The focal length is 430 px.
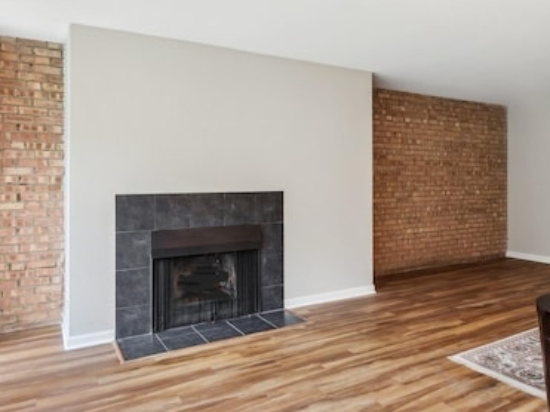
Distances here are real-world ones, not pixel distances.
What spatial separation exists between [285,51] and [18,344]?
321 cm

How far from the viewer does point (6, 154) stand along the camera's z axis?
3.67 m

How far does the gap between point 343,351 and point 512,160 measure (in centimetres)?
510

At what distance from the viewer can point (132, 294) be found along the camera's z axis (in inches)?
141

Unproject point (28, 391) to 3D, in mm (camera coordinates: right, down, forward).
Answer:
(-1443, 1096, 2743)

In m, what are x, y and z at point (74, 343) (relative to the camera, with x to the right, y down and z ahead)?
(-1.48, 1.02, 3.42)

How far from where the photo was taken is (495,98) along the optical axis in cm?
592

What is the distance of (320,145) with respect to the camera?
433 centimetres

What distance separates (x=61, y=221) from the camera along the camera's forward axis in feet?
12.8

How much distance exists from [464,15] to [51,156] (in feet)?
11.4

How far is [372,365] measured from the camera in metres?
2.90

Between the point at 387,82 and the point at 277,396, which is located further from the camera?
the point at 387,82

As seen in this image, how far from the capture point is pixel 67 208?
11.4 feet

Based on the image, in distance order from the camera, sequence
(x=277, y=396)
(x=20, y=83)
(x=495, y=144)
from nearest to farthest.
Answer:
(x=277, y=396) → (x=20, y=83) → (x=495, y=144)

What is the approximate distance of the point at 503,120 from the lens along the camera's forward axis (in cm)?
659

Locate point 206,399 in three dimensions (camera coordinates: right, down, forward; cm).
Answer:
(-38, 110, 257)

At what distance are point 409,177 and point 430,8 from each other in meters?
3.12

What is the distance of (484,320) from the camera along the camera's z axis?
3.68 meters

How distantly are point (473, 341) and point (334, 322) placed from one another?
1.14 m

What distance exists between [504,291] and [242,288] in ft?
9.55

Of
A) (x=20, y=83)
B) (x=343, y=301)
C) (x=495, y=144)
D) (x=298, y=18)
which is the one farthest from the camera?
(x=495, y=144)

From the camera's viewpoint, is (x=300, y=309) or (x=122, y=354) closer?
(x=122, y=354)

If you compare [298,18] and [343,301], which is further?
[343,301]
